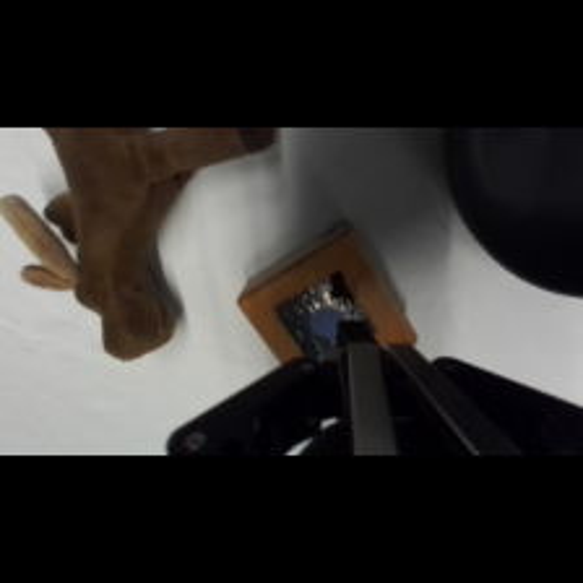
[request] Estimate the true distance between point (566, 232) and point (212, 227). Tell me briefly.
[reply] Just about 23.9 cm.
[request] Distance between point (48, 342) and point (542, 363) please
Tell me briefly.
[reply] About 41.1 cm.
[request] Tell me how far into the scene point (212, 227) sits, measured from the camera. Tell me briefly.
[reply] Roughly 23.0 cm.
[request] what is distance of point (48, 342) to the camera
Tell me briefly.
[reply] 27.4 cm or so.
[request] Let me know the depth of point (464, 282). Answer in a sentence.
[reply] The depth is 23.1 cm.
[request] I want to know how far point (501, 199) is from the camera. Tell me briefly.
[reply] Looks like 20.8 cm.
